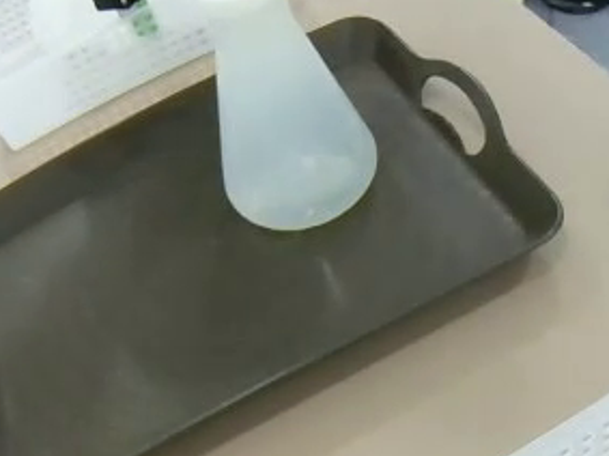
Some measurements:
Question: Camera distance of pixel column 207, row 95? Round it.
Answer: 61 centimetres, roughly.

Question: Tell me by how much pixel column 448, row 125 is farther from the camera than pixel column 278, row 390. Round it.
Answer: Around 10 centimetres deeper.

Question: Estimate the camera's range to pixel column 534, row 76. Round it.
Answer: 56 centimetres, roughly.

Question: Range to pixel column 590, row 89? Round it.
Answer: The depth is 54 centimetres.

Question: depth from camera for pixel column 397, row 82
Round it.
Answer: Approximately 59 centimetres.

